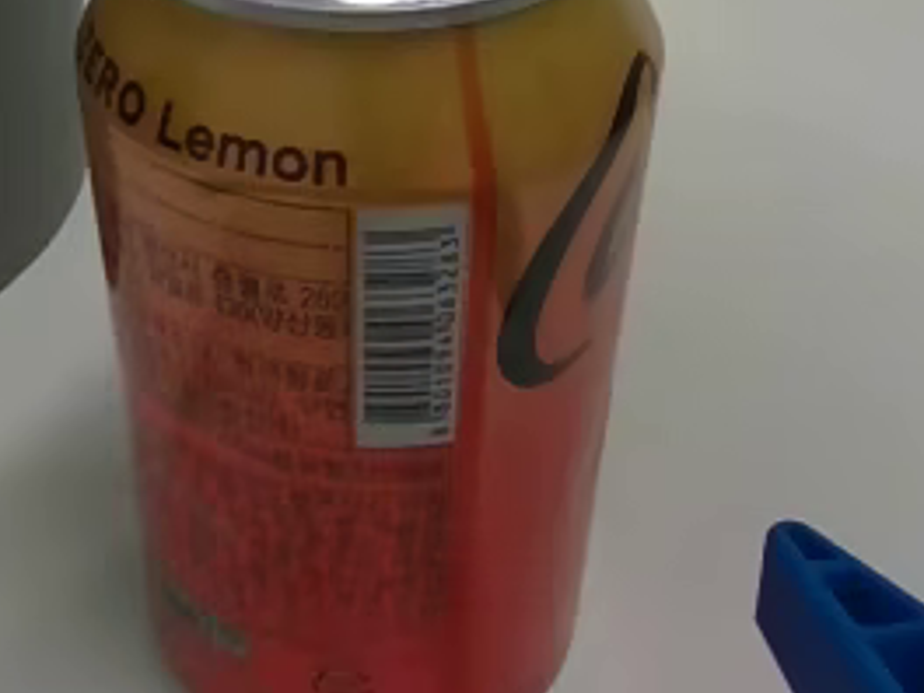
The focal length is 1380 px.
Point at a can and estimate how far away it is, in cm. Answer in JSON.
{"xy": [369, 173], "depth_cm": 13.1}
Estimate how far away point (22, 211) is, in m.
0.288
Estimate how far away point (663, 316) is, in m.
0.274
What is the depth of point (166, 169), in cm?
13.8
